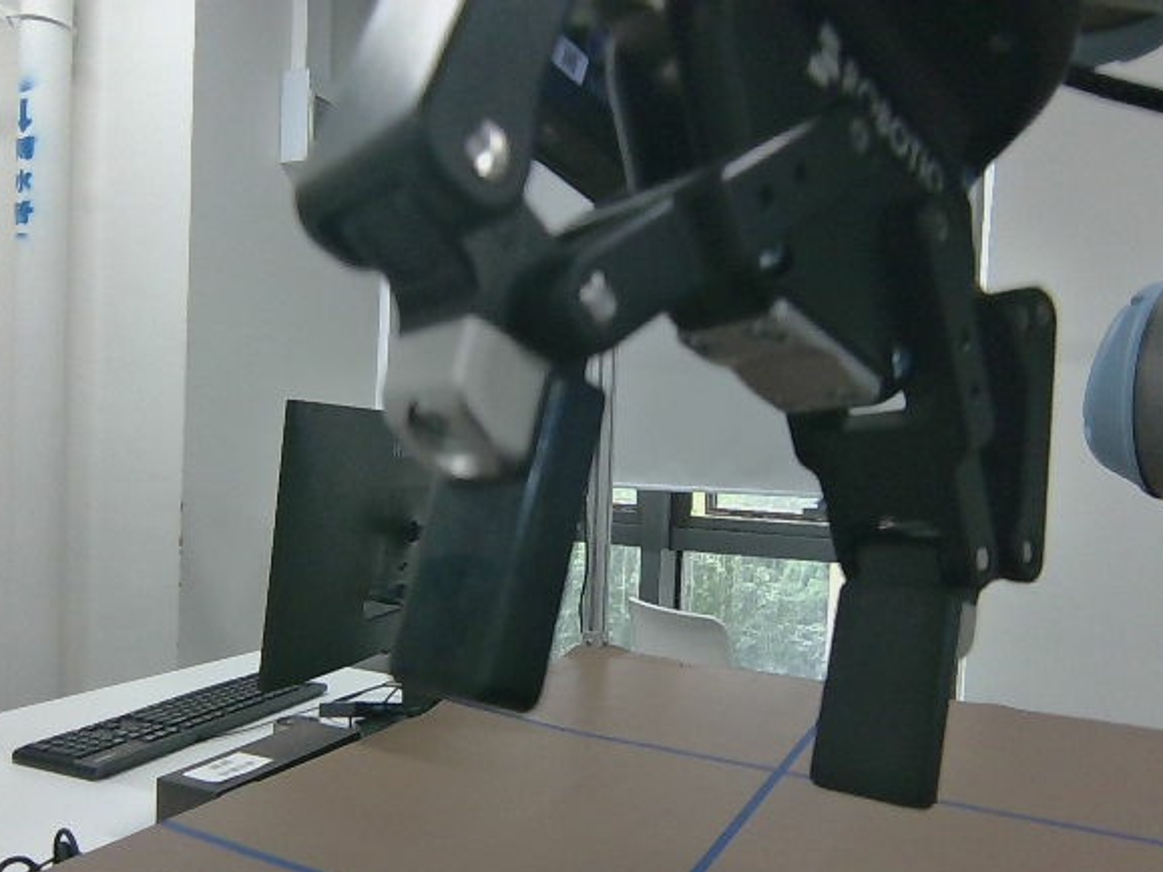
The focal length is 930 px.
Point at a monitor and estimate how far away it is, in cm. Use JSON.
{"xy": [350, 487], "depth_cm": 109.4}
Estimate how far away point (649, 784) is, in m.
0.860
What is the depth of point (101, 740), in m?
1.152
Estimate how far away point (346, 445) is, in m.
1.078
